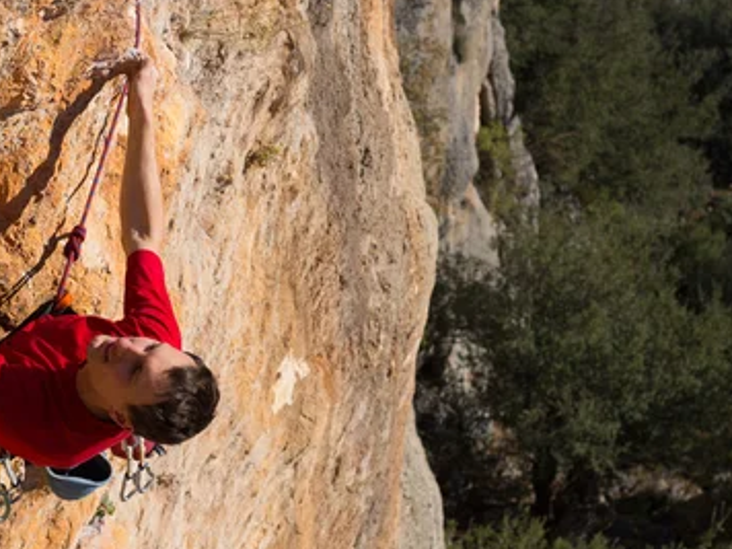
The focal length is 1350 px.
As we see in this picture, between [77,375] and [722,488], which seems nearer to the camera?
[77,375]

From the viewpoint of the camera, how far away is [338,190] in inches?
264

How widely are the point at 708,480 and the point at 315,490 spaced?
16327 millimetres

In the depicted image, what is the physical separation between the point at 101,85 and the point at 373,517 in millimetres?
4380

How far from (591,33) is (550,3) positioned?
3.85 ft

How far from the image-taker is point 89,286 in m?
4.24

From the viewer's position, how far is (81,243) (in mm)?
4102

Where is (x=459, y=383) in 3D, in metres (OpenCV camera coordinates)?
(1.50, 1.75, 21.95)

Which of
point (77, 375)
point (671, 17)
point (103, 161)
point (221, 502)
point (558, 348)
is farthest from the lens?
point (671, 17)

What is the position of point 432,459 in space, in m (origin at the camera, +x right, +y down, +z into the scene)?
(1.03, 2.86, 21.13)

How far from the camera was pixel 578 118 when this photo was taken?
30.0 meters

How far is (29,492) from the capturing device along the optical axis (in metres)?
4.20

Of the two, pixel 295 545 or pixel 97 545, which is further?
pixel 295 545

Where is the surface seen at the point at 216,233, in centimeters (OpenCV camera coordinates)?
(-58, -16, 527)

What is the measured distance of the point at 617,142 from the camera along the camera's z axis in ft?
103

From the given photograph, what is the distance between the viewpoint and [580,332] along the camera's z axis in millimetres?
21316

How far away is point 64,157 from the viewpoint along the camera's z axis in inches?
160

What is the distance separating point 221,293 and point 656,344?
17.2 meters

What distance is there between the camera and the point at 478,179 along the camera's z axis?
24495 millimetres

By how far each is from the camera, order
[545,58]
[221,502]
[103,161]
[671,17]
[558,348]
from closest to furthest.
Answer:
[103,161] → [221,502] → [558,348] → [545,58] → [671,17]

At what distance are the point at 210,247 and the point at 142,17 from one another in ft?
3.59

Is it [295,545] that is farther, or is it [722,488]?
[722,488]

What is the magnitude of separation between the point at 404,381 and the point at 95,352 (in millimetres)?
5085
